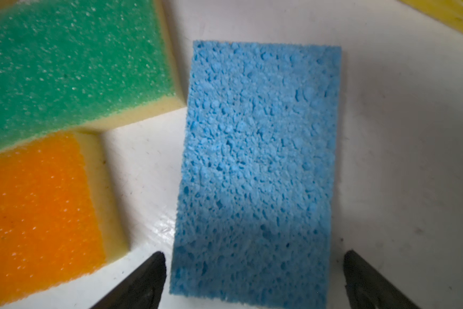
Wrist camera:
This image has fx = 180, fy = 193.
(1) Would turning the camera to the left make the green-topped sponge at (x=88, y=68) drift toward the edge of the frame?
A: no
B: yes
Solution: A
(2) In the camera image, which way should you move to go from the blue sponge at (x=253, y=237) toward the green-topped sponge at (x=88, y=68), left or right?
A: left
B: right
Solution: A
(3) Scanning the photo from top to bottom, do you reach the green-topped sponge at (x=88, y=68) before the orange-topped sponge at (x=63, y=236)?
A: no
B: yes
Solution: B
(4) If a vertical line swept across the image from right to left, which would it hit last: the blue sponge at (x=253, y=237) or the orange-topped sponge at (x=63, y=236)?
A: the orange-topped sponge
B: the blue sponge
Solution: A
